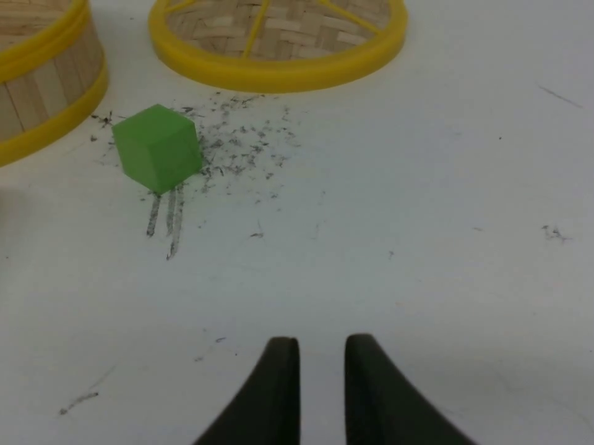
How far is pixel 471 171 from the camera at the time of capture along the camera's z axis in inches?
13.56

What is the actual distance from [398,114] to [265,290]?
0.605ft

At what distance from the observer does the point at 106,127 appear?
0.389m

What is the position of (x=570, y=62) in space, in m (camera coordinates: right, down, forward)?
(0.215, -0.125, 0.445)

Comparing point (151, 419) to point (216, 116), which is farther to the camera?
point (216, 116)

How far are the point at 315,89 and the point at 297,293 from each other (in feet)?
0.659

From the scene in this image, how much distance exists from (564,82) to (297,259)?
0.883 ft

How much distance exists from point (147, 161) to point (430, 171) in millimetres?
169

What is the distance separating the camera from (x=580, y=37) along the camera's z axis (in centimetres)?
47.9

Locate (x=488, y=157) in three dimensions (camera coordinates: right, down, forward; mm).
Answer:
(120, -41, 354)

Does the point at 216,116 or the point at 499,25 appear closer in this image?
the point at 216,116

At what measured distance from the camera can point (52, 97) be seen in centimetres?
36.5

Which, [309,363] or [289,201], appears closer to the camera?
[309,363]

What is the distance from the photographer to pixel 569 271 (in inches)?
11.07

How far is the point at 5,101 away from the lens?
0.340 m

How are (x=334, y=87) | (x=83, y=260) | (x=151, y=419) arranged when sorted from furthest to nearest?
(x=334, y=87), (x=83, y=260), (x=151, y=419)

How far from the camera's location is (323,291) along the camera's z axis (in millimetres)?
275

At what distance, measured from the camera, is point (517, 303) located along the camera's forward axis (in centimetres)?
26.7

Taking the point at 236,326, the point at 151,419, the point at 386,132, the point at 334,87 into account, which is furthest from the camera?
the point at 334,87

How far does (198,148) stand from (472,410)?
0.211m

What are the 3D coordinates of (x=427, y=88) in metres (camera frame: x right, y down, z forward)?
(0.098, -0.100, 0.421)

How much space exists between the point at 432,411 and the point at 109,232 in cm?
25.8

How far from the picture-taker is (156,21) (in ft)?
1.535
